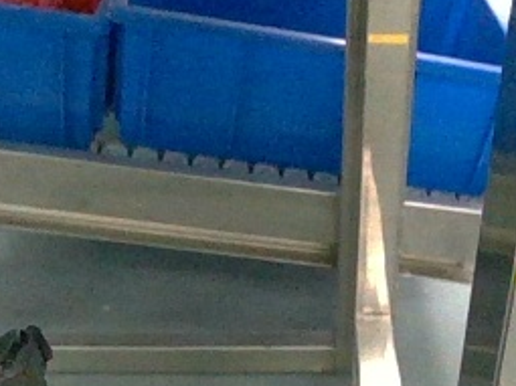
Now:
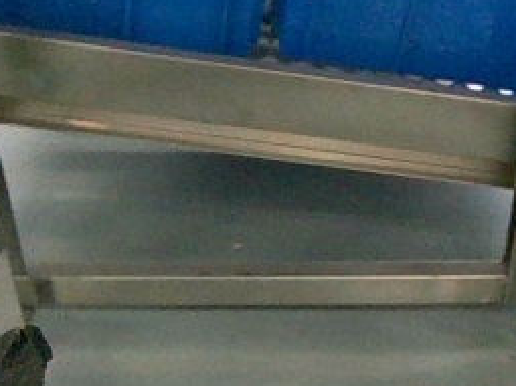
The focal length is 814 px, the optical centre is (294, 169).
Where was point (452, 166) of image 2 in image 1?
[279, 247]
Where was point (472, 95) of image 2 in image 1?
[289, 185]
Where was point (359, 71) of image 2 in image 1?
[193, 158]
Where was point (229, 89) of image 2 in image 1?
[65, 179]
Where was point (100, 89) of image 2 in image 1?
out of view
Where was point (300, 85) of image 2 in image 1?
[130, 176]
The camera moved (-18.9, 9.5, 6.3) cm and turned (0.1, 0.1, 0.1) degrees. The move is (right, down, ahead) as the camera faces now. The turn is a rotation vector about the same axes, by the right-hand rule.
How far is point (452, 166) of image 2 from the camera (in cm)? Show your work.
Same point in image 1: (279, 247)
Lens distortion: small
Without the rotation = (279, 247) rotated by (-0.1, -0.1, -0.1) degrees = (278, 248)
Parallax in x = 278 − 452 = -174 px
Pixels from centre = 278 − 294 = -16 px
Depth = (focal length × move right − pixels from centre × move ahead) / parallax = (814 × (-18.9) − (-16) × 6.3) / (-174) = (-15384.6 − (-100.8)) / (-174) = -15283.8 / (-174) = 87.8 cm
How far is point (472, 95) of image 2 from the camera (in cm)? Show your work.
Same point in image 1: (289, 185)
Lens distortion: small
Without the rotation = (289, 185) rotated by (-0.1, -0.1, -0.1) degrees = (288, 186)
Parallax in x = 288 − 472 = -184 px
Pixels from centre = 288 − 294 = -6 px
Depth = (focal length × move right − pixels from centre × move ahead) / parallax = (814 × (-18.9) − (-6) × 6.3) / (-184) = (-15384.6 − (-37.8)) / (-184) = -15346.8 / (-184) = 83.4 cm
